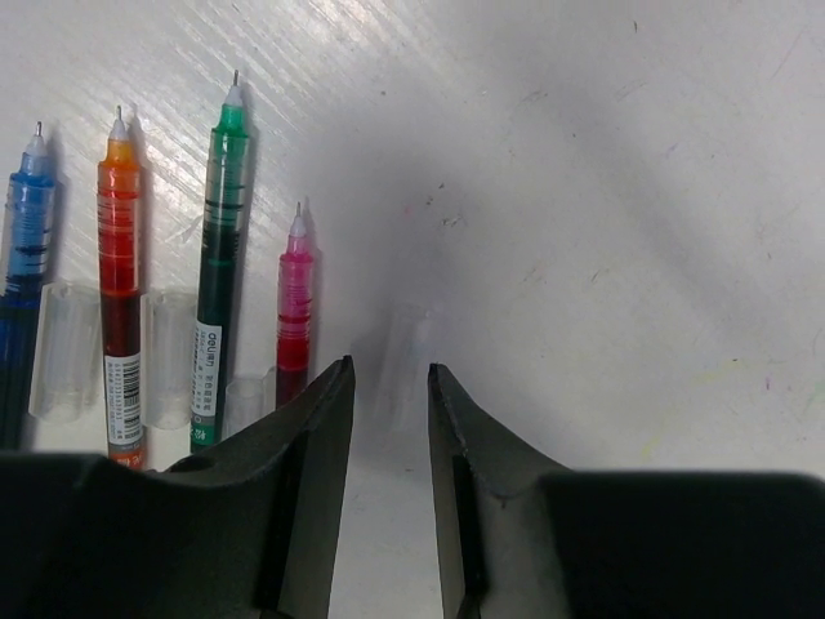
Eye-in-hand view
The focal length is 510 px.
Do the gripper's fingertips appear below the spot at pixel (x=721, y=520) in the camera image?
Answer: no
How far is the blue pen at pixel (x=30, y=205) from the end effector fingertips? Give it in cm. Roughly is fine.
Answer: approximately 10 cm
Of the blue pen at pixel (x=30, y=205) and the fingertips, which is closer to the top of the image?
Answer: the blue pen at pixel (x=30, y=205)
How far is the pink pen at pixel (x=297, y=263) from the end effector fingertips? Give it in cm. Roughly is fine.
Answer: approximately 4 cm
